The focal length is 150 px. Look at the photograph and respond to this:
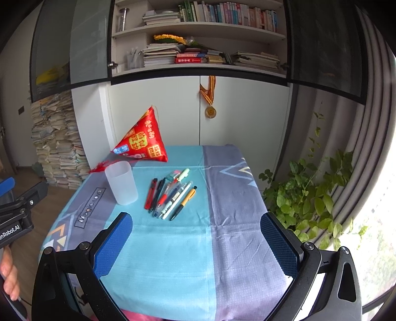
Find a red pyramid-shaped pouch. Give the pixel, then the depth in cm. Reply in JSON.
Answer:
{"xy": [142, 139], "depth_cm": 49.4}

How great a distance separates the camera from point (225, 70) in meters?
0.66

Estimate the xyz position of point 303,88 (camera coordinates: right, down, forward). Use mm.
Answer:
(618, -463, 632)

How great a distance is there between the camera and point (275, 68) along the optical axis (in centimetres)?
70.0

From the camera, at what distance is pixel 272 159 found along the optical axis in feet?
3.06

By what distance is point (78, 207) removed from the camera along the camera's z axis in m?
0.34

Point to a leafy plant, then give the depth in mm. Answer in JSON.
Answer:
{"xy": [309, 193], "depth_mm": 502}

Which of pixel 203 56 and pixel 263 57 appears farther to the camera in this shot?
pixel 263 57

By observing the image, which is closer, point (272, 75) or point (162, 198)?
point (162, 198)

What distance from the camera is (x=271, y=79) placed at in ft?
2.19

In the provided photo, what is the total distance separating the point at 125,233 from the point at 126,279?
20.5cm

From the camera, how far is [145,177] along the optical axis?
47.0cm

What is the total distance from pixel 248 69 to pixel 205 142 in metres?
0.49

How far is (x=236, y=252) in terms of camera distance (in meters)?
0.26

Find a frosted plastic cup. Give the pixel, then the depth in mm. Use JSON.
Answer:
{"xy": [121, 182], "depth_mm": 334}

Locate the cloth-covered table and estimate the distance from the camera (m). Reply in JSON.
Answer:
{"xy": [173, 259], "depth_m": 0.251}

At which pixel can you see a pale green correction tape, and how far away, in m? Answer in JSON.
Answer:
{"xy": [183, 174], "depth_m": 0.466}

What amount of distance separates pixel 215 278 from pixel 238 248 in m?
0.08

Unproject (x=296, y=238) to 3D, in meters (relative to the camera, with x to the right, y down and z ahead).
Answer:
(0.059, 0.041, 0.068)

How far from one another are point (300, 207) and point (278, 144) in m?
0.48

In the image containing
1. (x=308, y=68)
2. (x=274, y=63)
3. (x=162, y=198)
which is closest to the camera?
(x=162, y=198)

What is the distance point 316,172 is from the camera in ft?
1.64

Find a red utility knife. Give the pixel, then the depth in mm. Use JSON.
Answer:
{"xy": [151, 194], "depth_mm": 401}
